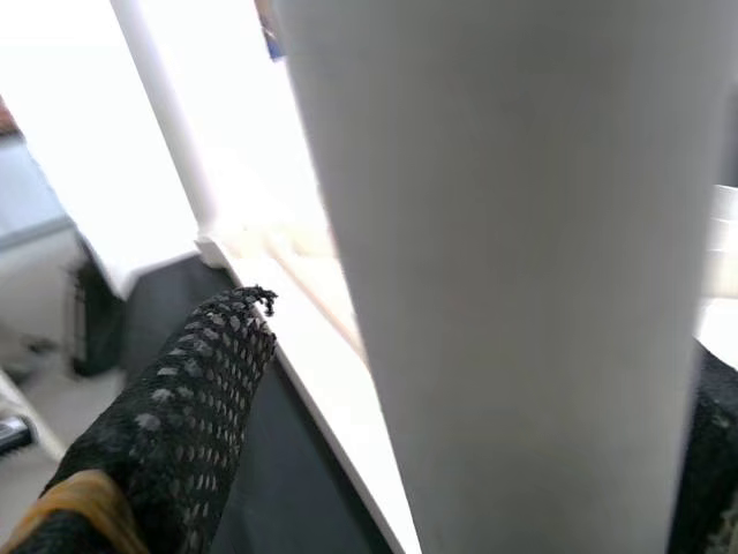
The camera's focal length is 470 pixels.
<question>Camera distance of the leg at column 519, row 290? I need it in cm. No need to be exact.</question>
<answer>4 centimetres</answer>
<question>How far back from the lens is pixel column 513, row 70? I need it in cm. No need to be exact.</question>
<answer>3 centimetres</answer>
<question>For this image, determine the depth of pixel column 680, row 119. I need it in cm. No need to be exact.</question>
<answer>4 centimetres</answer>
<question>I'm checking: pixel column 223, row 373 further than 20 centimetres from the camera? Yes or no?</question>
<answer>no</answer>
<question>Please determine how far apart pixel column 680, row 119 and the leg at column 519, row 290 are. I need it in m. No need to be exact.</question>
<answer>0.02 metres</answer>
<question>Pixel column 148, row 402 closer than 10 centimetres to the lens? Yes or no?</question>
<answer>yes</answer>
